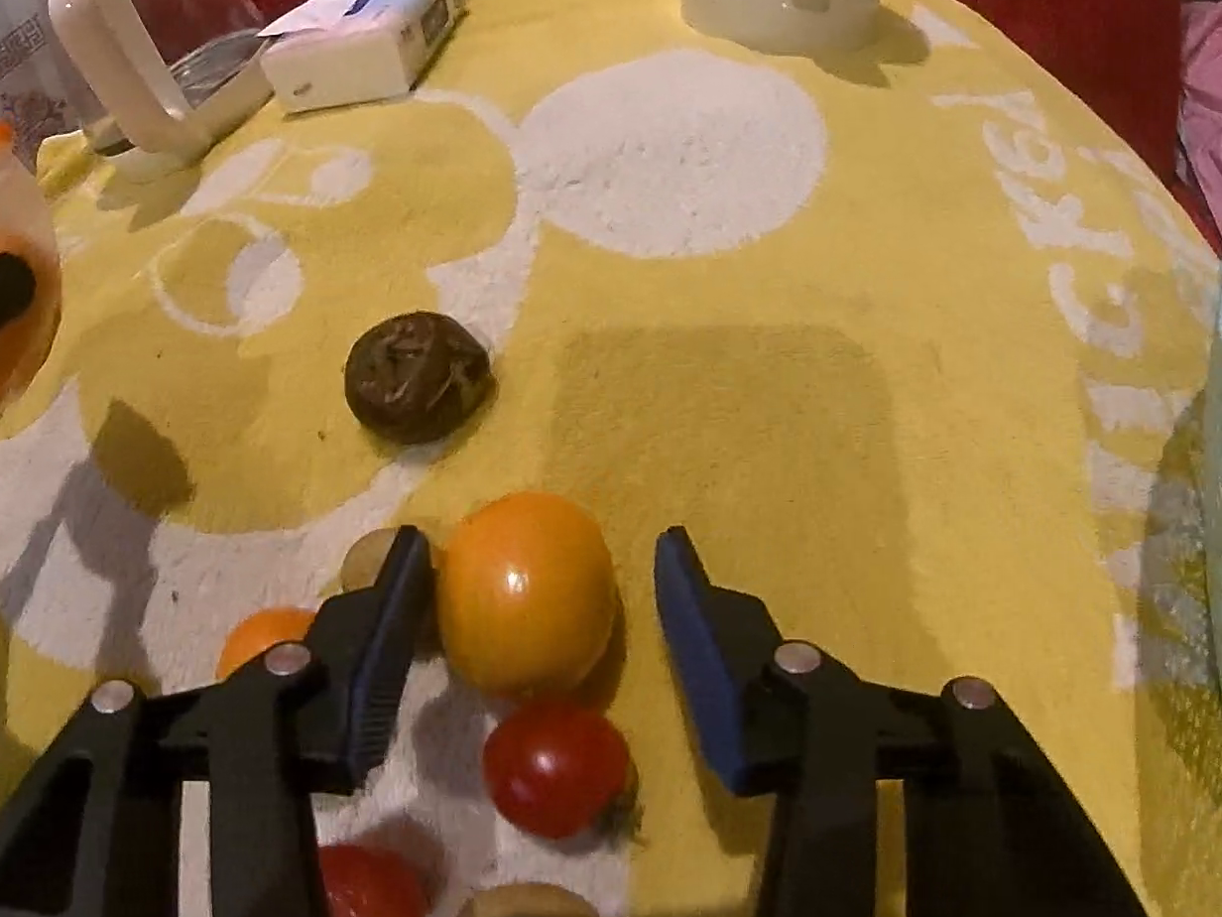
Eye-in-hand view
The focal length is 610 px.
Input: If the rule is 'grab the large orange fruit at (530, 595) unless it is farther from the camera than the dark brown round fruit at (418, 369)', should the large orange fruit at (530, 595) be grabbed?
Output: Yes.
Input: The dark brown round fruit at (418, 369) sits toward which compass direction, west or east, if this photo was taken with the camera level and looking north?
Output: West.
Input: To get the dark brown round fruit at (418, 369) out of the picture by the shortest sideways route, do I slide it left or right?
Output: Left.
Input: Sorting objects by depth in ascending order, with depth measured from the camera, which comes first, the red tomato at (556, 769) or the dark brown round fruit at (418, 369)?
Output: The red tomato.
